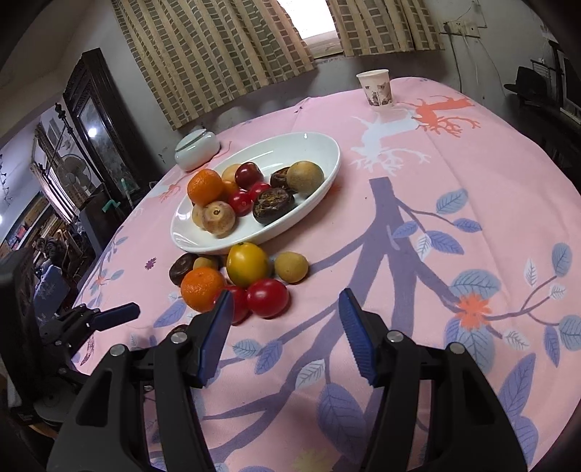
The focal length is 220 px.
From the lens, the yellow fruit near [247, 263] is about 17.8 cm away.
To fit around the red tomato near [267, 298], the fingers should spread 3.1 cm.
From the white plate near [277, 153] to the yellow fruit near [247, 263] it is 24.3 cm.
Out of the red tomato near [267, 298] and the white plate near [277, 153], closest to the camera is the red tomato.
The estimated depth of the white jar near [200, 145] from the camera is 54.0 cm.
